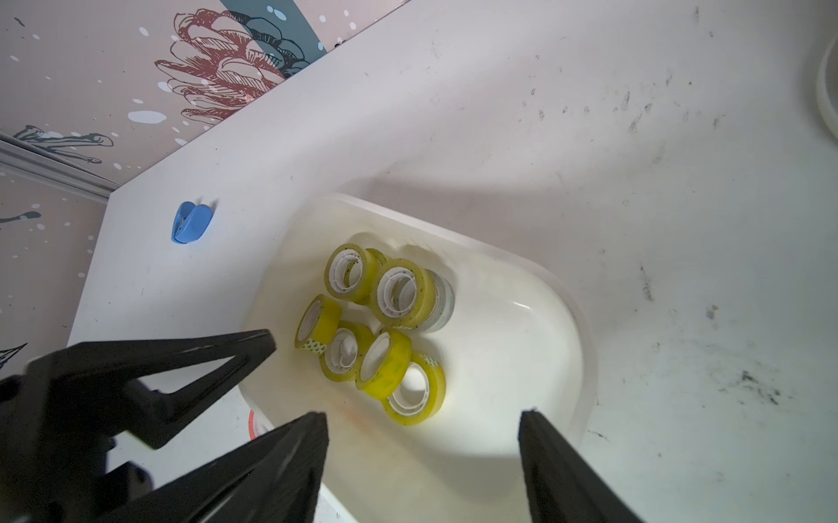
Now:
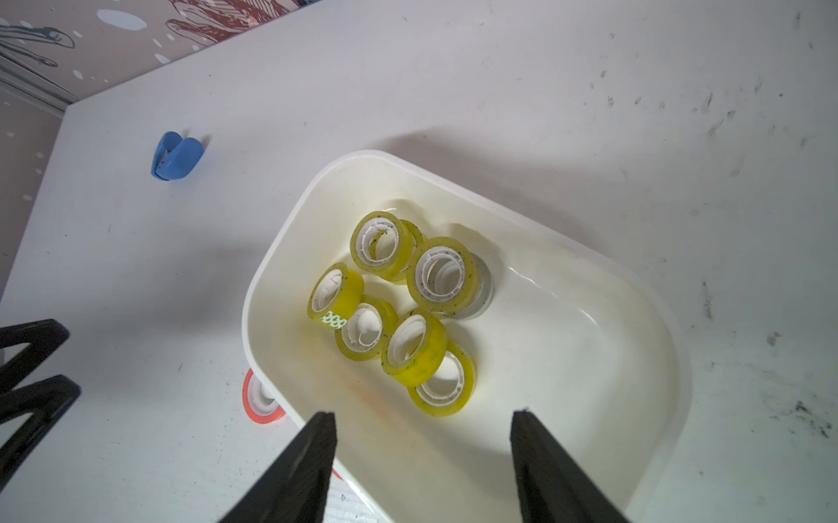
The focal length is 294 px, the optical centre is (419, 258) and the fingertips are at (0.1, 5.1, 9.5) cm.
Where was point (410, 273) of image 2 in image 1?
[373, 295]
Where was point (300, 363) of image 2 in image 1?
[289, 390]
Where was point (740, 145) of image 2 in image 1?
[659, 134]
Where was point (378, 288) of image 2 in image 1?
[356, 313]
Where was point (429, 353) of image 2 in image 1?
[392, 365]
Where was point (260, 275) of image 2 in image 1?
[248, 312]
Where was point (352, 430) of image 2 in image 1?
[338, 447]
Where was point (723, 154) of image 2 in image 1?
[645, 145]
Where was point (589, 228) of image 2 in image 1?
[532, 232]
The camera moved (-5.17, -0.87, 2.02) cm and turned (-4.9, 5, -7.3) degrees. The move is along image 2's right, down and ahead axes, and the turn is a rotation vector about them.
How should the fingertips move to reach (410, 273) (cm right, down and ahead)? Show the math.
Same point in image 1: (373, 295)
Lens distortion: small
With the camera's turn undone = (373, 295) rotated by (4.9, -5, 7.3) degrees = (344, 262)
Shift in x = 344 - 410 = -66 px
Pixels from centre = 344 - 419 = -75 px
Depth = (focal length × move right - pixels from centre × move ahead) / shift = (294 × (-5.17) - (-75) × 2.02) / (-66) = (-1519.98 - (-151.5)) / (-66) = -1368.48 / (-66) = 20.7 cm
Right of the camera = (x - centre x) × depth / focal length = (410 - 419) × 20.7 / 294 = -0.6 cm
Down from the camera = (y - centre y) × depth / focal length = (273 - 258) × 20.7 / 294 = 1.1 cm
From the fingertips = (right, down, depth) - fingertips = (-0.6, 1.1, 20.7) - (0.1, 5.1, 9.5) = (-0.7, -4.0, 11.2) cm
Between the fingers? no
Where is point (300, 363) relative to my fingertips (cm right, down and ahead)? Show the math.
Same point in image 1: (289, 390)
Lens distortion: small
With the camera's turn undone = (289, 390) rotated by (4.9, -5, 7.3) degrees = (247, 347)
Shift in x = 247 - 300 = -53 px
Pixels from centre = 247 - 419 = -172 px
Depth = (focal length × move right - pixels from centre × move ahead) / shift = (294 × (-5.17) - (-172) × 2.02) / (-53) = (-1519.98 - (-347.44)) / (-53) = -1172.54 / (-53) = 22.1 cm
Right of the camera ≈ -9.0 cm
Down from the camera ≈ 7.4 cm
From the fingertips = (right, down, depth) - fingertips = (-9.0, 7.4, 22.1) - (0.1, 5.1, 9.5) = (-9.1, 2.3, 12.6) cm
Between the fingers? no
